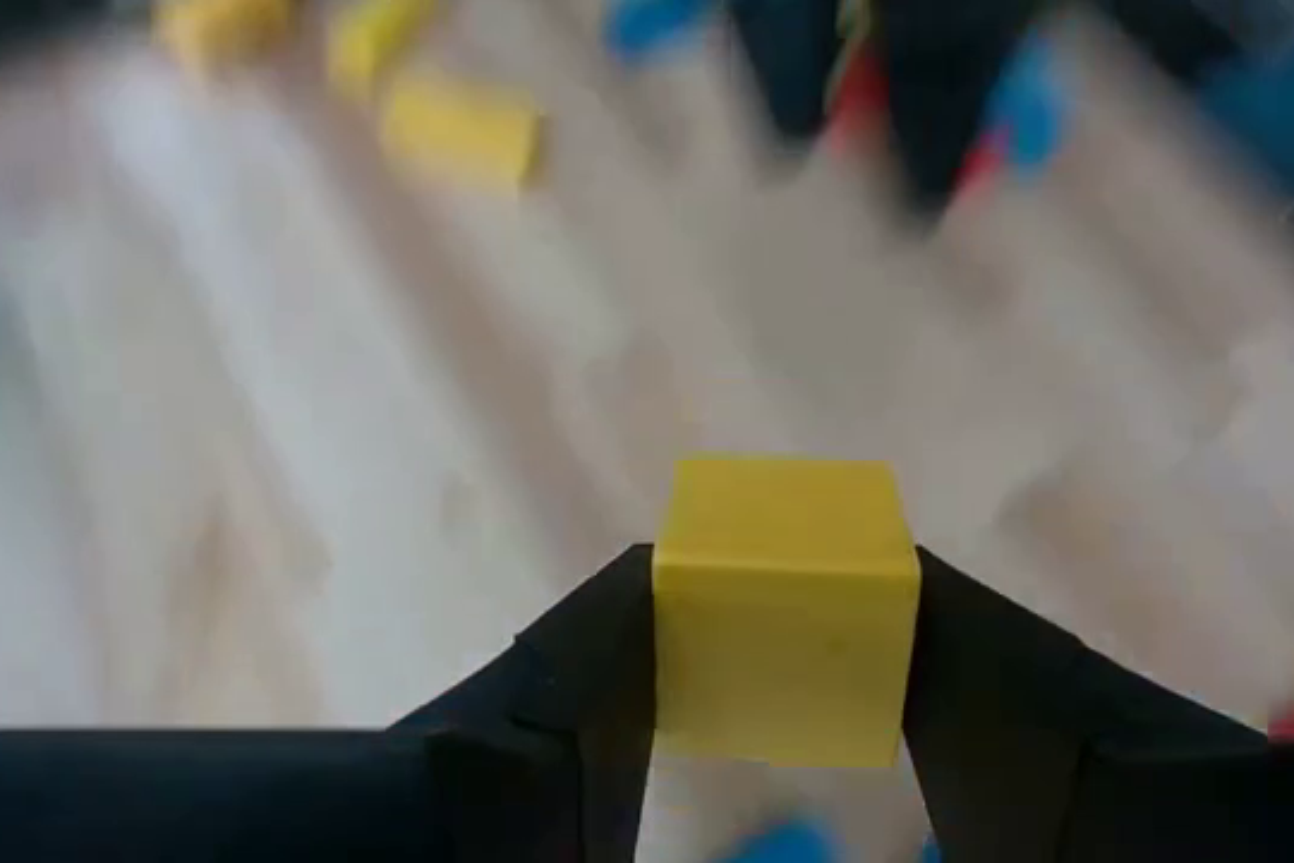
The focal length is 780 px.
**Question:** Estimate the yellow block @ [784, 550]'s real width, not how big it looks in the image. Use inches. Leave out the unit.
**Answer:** 1.1

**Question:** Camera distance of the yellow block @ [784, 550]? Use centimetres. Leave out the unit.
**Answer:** 8.5

